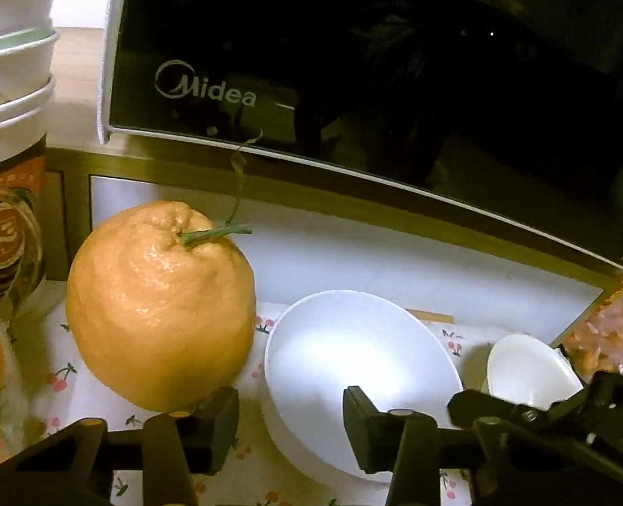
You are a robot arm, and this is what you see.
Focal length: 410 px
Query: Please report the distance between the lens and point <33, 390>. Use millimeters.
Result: about 154 mm
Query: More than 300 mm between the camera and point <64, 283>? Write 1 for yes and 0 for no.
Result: 0
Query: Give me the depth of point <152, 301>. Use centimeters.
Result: about 13.8 cm
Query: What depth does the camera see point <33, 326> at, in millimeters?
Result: about 176 mm
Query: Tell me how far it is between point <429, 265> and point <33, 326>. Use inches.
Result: about 10.0 in
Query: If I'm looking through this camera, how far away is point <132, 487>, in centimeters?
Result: about 14.3 cm
